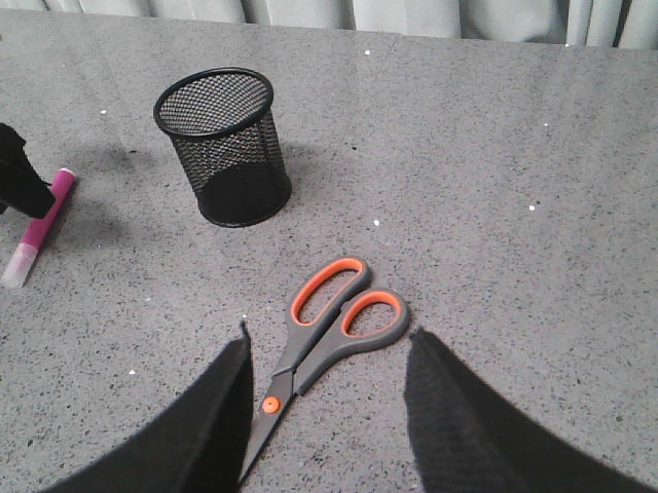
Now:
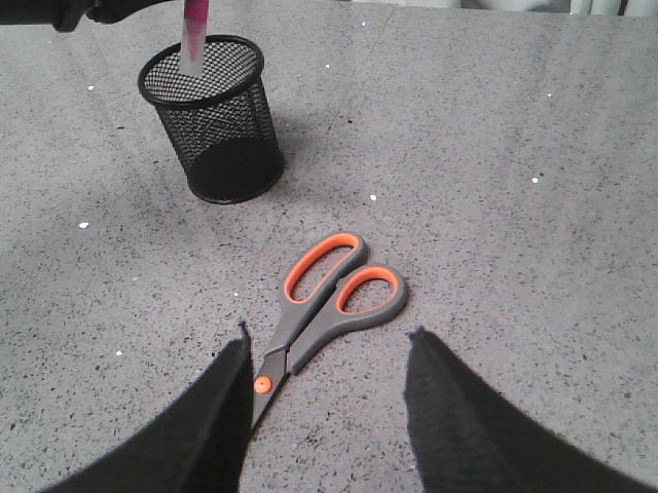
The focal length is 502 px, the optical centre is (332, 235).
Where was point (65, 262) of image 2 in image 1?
[80, 282]
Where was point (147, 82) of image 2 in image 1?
[162, 112]
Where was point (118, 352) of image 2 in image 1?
[131, 371]
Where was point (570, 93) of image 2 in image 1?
[565, 124]
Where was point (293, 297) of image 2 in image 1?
[300, 319]
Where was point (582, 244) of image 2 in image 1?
[577, 271]
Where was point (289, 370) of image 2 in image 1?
[296, 390]
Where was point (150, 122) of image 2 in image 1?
[161, 146]
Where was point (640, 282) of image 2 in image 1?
[631, 309]
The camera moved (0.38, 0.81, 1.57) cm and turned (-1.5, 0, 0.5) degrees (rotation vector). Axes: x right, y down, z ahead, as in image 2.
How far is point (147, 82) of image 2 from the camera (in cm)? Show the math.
Match in image 1: (162, 112)
Lens distortion: small
Corrected for the turn = (162, 112) rotated by (1.5, 0, -0.5) degrees = (160, 99)
Disparity in y = 99 - 82 = 17 px
Pixels from centre = 99 - 235 = -136 px
Depth = (focal length * move down - pixels from centre * move ahead) / disparity = (502 * 0.81 - (-136) * 1.57) / 17 = (406.62 - (-213.52)) / 17 = 620.14 / 17 = 36.5 cm
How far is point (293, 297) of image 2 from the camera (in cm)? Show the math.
Match in image 1: (300, 319)
Lens distortion: small
Corrected for the turn = (300, 319) rotated by (1.5, 0, -0.5) degrees = (301, 306)
Disparity in y = 306 - 297 = 9 px, too small to triangulate
Estimated depth ≈ 33.5 cm
